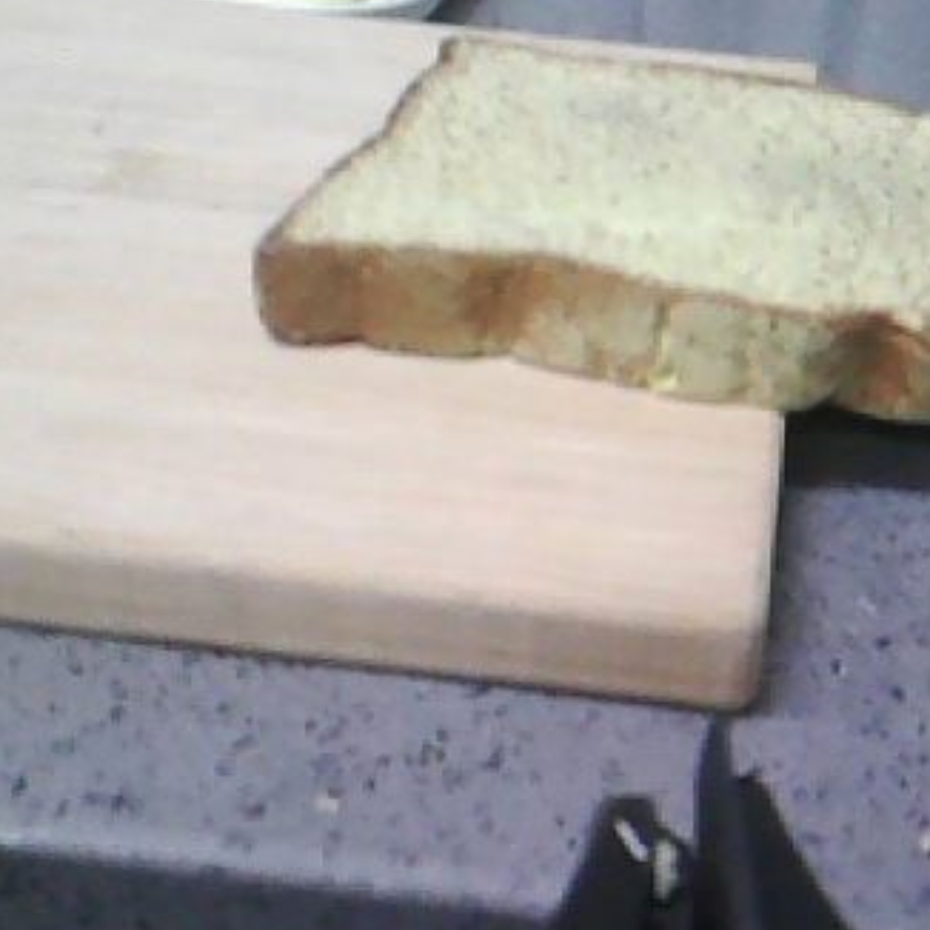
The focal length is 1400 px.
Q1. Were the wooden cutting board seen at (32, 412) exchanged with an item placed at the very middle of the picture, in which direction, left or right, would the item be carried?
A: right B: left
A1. B

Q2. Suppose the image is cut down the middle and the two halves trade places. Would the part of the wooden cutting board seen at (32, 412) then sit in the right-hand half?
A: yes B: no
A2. A

